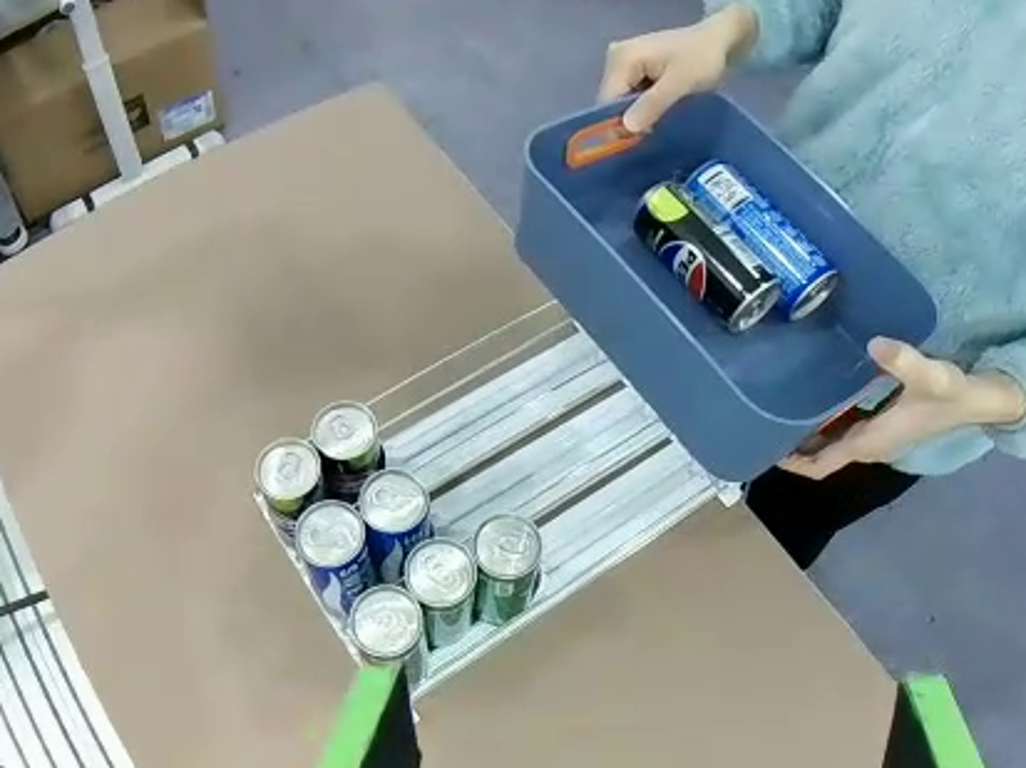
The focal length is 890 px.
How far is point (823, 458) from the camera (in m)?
0.579
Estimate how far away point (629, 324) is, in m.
0.586
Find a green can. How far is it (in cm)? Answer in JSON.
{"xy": [508, 548], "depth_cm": 63.9}
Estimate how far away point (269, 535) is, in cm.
75.0
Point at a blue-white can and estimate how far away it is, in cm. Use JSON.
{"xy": [724, 197], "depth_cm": 64.6}
